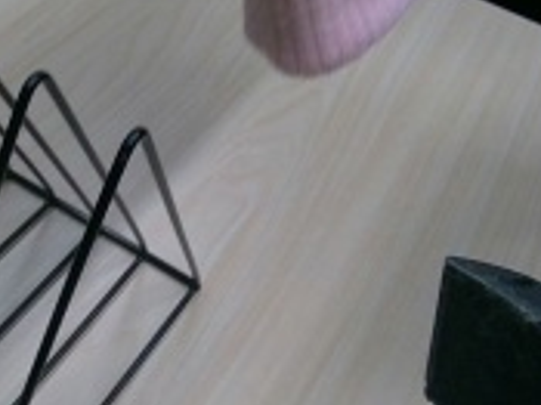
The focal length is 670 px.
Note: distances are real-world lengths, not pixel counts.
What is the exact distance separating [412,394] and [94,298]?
169 mm

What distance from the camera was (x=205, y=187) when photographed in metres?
0.41

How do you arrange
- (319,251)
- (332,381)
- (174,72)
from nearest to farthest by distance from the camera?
(332,381), (319,251), (174,72)

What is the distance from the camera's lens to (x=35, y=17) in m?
0.47

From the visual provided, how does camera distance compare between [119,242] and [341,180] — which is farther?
[341,180]

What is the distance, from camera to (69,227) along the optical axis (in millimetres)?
359

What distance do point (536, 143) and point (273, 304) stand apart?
257 mm

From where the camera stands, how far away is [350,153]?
0.46 metres

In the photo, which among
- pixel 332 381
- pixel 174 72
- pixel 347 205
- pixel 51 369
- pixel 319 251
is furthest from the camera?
pixel 174 72

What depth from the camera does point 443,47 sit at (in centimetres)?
57.0

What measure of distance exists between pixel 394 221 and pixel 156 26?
0.731 feet

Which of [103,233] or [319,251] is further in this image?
[319,251]

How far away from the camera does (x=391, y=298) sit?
0.39m

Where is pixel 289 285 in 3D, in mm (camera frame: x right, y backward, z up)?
(9, -374, -46)

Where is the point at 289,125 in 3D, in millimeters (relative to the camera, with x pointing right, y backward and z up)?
(10, -463, 51)

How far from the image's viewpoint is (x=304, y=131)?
0.46 metres

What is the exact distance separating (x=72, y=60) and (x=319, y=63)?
336 mm

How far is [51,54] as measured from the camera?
0.45 meters

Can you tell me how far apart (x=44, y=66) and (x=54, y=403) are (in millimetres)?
243

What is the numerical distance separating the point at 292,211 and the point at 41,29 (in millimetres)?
223

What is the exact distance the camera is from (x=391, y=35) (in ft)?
1.85

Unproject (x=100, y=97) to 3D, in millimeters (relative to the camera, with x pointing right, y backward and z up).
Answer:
(-111, -433, 69)
